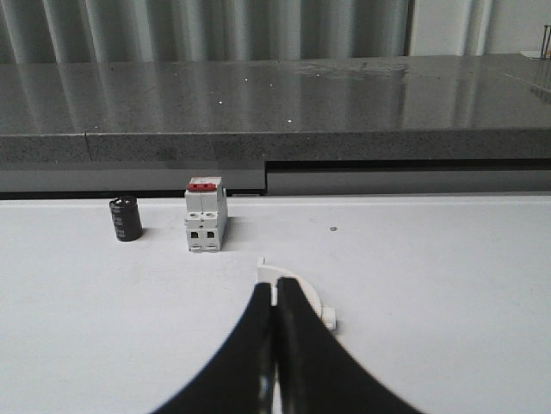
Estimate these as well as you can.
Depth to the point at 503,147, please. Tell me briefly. Estimated at 20.9 inches.
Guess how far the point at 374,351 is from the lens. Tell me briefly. Estimated at 13.4 inches.
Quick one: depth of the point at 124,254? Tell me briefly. Roughly 18.6 inches.
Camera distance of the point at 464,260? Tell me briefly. I'd estimate 17.5 inches.
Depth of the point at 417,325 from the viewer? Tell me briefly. Estimated at 14.3 inches.
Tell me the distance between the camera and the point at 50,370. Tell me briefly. The depth is 13.1 inches.
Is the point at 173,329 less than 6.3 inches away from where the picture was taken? No.
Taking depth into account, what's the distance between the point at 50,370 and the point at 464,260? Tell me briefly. That's roughly 15.6 inches.
